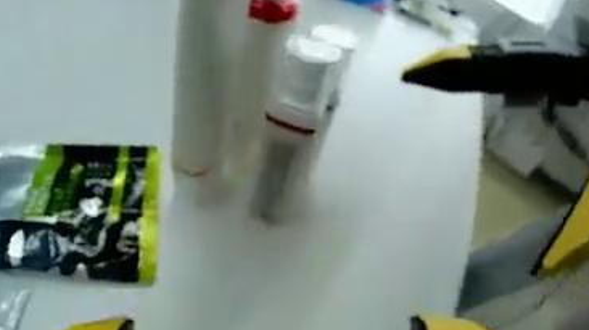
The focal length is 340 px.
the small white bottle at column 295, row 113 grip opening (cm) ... 2.9
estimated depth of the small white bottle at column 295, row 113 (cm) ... 16.8
